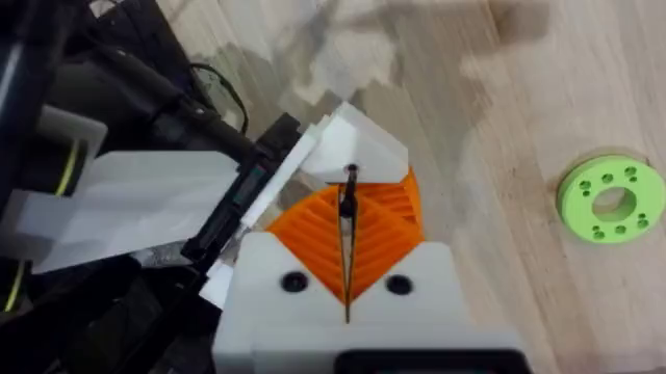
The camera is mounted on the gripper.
Work out whether pixel [143, 297] or pixel [295, 100] is the more distant one.

Pixel [143, 297].

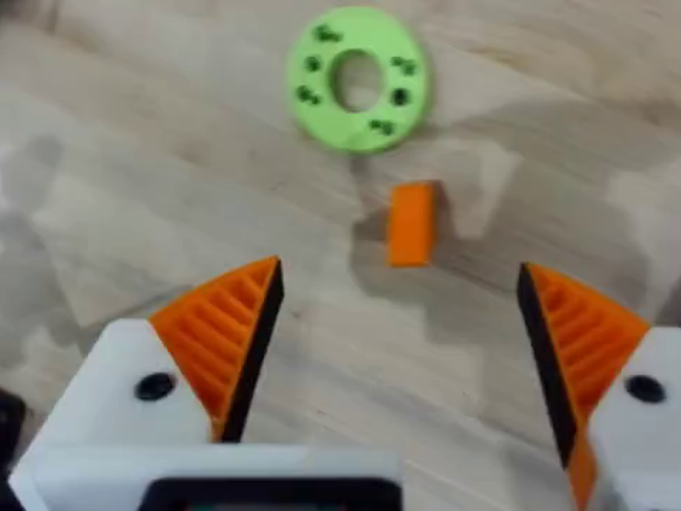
Work out whether pixel [380, 229] or pixel [43, 388] is the more distant one.

Pixel [43, 388].

